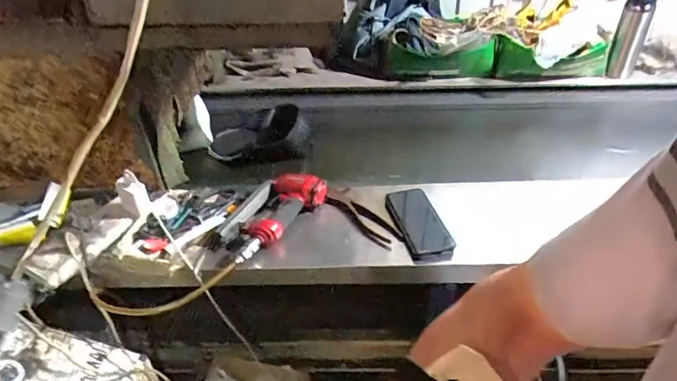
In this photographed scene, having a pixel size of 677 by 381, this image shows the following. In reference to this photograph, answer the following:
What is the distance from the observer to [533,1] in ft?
3.85

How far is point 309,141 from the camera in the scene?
1.21 meters

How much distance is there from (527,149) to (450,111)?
21.1 centimetres

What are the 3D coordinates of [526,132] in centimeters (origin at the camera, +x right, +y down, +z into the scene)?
(46.4, -14.2, 118.8)

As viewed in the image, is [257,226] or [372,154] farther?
[372,154]

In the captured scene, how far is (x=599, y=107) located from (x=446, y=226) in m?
0.52

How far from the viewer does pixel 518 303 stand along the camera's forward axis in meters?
0.37

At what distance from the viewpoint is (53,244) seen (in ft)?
2.68

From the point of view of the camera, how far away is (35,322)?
0.82 meters

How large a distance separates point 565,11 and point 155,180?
1037mm

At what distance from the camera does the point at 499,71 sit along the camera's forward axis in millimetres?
1216

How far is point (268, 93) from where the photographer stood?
125.6 centimetres

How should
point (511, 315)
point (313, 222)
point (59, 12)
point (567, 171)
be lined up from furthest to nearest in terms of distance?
1. point (567, 171)
2. point (313, 222)
3. point (59, 12)
4. point (511, 315)

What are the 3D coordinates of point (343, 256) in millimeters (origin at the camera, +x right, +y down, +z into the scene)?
(10, 118, 863)

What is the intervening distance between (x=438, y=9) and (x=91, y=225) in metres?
0.94

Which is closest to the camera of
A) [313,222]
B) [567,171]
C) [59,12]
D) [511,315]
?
[511,315]

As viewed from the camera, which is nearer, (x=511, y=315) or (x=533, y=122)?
(x=511, y=315)

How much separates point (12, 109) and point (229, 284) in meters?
0.49

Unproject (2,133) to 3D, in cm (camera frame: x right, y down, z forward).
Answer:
(-61.1, -10.4, 87.5)

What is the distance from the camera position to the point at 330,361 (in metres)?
1.39

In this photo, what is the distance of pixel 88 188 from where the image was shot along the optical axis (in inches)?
37.41

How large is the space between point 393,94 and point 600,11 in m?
0.54

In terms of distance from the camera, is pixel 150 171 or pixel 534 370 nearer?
pixel 534 370
